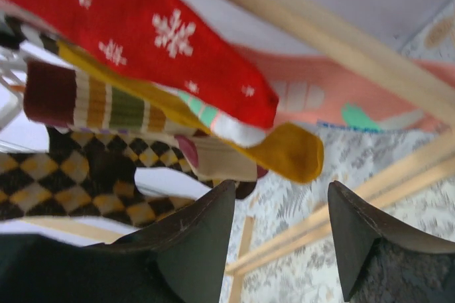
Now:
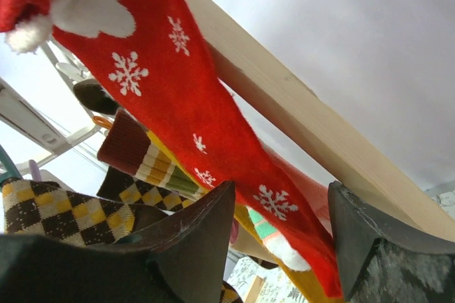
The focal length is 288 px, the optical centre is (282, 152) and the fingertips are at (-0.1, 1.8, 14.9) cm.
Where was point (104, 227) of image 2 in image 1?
[60, 174]
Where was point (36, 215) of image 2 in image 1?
out of view
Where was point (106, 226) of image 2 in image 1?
[61, 173]
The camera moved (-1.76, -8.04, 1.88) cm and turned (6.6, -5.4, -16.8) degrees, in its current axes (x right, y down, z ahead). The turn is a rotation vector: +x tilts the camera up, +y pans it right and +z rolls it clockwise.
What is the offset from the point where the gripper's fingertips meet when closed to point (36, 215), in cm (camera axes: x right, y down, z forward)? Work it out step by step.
Match in image 1: out of view, so can't triangulate
Depth by eye ≈ 25.8 cm
Right of the camera ≈ -22.4 cm
Down from the camera ≈ 5.7 cm
From the fingertips = (right, down, depth) - fingertips = (-22.4, 5.7, 25.8) - (-0.1, 1.8, 14.9) = (-22.3, 3.9, 10.9) cm
Between the fingers? no
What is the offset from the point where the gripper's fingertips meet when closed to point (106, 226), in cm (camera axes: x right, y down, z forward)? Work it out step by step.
Match in image 1: (61, 173)
Lens distortion: small
With the camera's turn undone = (61, 173) rotated by (-6.6, 5.4, 16.8) degrees = (99, 146)
Shift in y = 146 - 226 = -80 px
Pixels from centre = 146 - 152 = -6 px
Depth = (focal length × move down - pixels from centre × move ahead) / shift = (288 × (-8.04) - (-6) × 1.88) / (-80) = (-2315.52 - (-11.28)) / (-80) = -2304.24 / (-80) = 28.8 cm
Right of the camera ≈ -17.8 cm
Down from the camera ≈ 7.5 cm
From the fingertips = (right, down, depth) - fingertips = (-17.8, 7.5, 28.8) - (-0.1, 1.8, 14.9) = (-17.7, 5.7, 13.9) cm
Between the fingers? no
